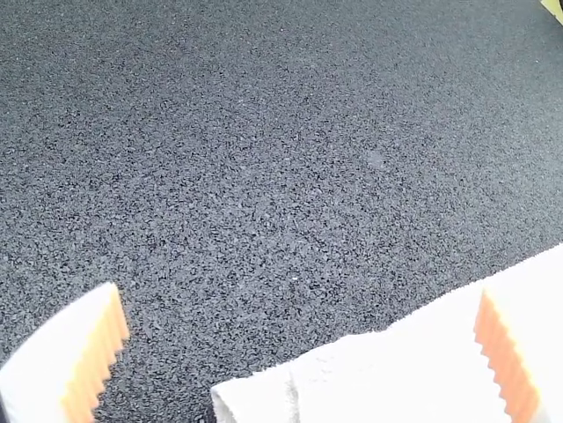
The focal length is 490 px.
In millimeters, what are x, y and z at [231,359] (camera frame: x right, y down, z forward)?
(-32, 60, 200)

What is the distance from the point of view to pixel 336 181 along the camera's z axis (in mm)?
275

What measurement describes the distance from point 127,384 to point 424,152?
0.235 meters

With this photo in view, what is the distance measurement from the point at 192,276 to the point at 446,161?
192mm

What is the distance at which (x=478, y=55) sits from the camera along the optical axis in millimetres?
438

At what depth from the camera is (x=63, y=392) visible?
78mm

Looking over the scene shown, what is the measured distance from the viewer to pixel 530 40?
533 millimetres

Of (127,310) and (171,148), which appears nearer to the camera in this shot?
(127,310)

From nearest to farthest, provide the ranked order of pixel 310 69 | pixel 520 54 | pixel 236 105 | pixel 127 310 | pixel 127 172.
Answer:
pixel 127 310 < pixel 127 172 < pixel 236 105 < pixel 310 69 < pixel 520 54

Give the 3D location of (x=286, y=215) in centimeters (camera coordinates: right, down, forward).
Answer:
(-1.1, -0.2, 25.1)

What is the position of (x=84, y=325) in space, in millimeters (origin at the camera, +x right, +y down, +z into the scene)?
(-50, 24, 97)

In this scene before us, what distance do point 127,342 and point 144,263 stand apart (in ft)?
0.129

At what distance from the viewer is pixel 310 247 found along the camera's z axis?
0.802 feet

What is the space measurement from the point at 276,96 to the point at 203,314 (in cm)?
15.3

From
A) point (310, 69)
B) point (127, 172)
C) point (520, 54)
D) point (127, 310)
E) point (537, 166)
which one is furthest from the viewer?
point (520, 54)

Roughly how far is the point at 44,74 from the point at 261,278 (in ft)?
0.616

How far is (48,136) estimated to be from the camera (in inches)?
8.96

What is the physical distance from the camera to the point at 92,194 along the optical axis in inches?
8.63

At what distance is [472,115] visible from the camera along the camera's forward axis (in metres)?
0.366

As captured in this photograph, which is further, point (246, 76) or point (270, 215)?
point (246, 76)

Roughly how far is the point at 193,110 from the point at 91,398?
20.6 cm

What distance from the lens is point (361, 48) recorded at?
0.364 metres

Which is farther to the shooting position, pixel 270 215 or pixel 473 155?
pixel 473 155
